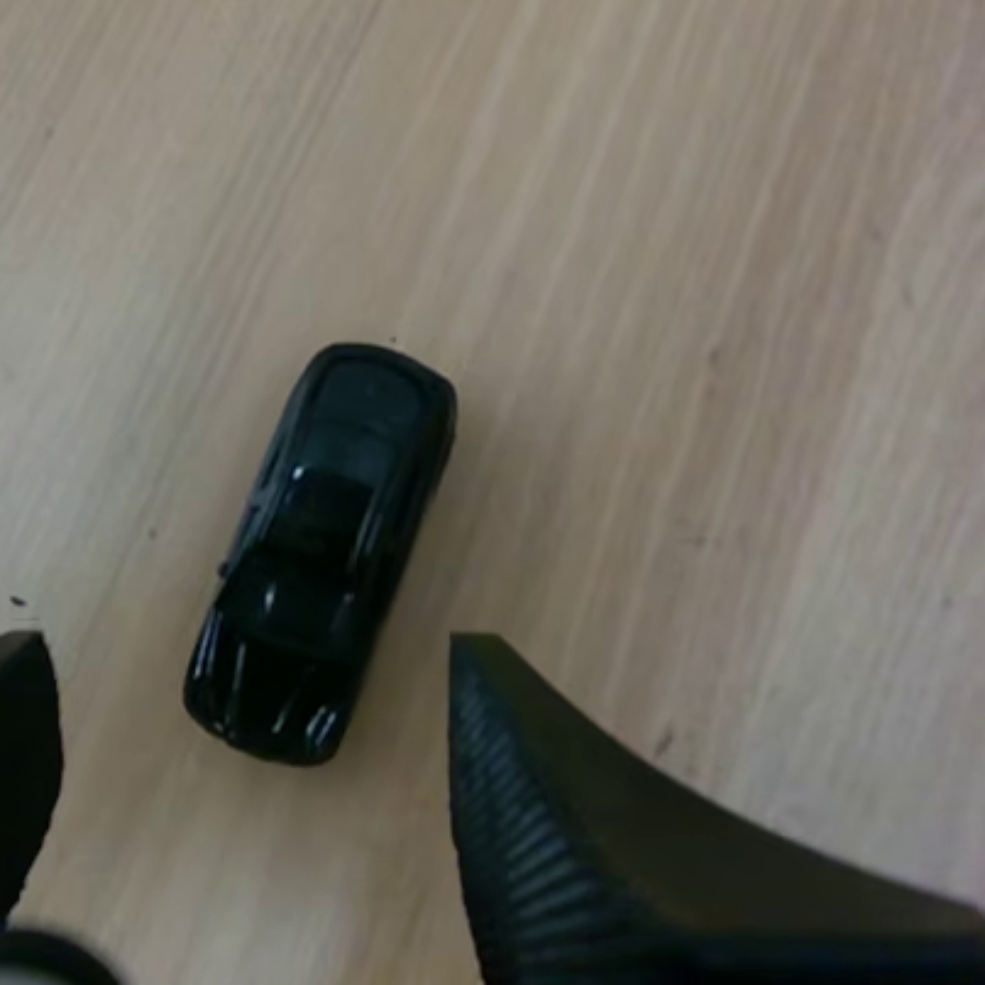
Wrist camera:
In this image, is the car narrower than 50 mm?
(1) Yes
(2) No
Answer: (1) Yes
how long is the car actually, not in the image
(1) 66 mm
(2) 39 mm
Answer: (1) 66 mm
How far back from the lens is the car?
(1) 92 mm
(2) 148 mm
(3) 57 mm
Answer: (2) 148 mm
